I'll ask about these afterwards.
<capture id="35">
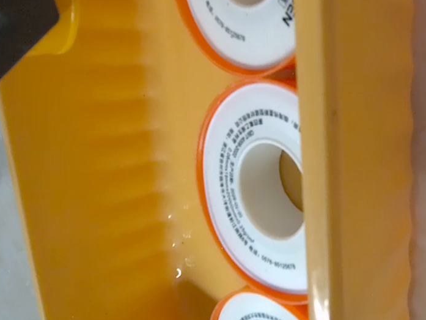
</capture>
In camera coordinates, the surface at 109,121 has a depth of 22 cm.
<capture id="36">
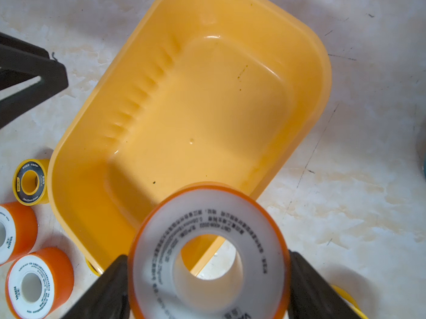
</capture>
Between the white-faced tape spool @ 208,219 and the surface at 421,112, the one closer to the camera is the white-faced tape spool @ 208,219.
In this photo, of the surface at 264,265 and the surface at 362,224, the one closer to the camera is the surface at 264,265.
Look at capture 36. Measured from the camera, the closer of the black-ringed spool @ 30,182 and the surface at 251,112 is the surface at 251,112.
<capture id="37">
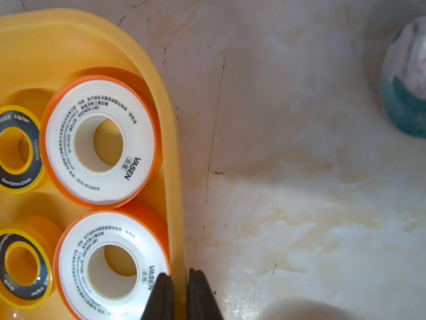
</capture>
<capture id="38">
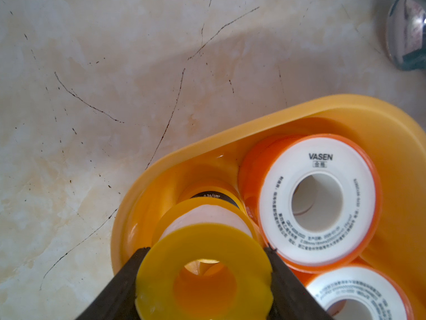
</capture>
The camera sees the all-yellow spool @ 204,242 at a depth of 7 cm.
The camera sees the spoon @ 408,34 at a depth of 14 cm.
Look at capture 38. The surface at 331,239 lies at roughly 10 cm from the camera.
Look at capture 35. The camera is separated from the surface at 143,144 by 22 cm.
